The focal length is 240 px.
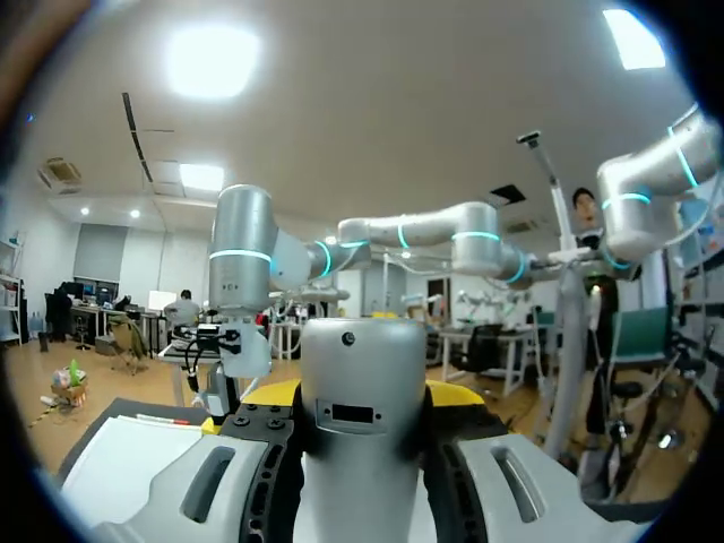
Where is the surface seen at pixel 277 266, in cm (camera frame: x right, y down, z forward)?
(-15.1, -2.3, 38.2)

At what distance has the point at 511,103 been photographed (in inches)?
48.30

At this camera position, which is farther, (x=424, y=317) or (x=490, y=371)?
(x=424, y=317)

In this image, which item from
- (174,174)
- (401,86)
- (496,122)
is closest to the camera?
(401,86)

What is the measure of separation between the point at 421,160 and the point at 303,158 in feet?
4.18

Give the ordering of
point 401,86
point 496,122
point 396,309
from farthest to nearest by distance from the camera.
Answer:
point 396,309
point 496,122
point 401,86

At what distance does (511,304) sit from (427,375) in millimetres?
1755

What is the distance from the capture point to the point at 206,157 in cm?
203.6

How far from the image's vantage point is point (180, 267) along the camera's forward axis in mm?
3483

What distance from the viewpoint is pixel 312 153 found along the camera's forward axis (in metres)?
2.23

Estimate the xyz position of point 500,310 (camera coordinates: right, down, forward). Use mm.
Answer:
(1745, 399, 2805)

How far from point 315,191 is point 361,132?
1.36m

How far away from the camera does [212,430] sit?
0.25m

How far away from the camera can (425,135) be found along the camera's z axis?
73.55 inches

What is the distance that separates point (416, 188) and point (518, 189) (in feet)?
4.50

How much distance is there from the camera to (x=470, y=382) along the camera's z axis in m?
2.87

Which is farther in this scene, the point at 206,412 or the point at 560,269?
the point at 560,269

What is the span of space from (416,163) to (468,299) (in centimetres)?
209.6

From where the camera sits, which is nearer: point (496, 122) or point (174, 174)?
point (496, 122)

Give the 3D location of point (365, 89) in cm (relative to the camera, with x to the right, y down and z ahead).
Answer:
(-1.6, -143.0, 138.4)

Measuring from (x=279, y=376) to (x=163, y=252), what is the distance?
3.21 m

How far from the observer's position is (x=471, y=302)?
3.34 meters

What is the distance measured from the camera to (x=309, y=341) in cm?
8.0
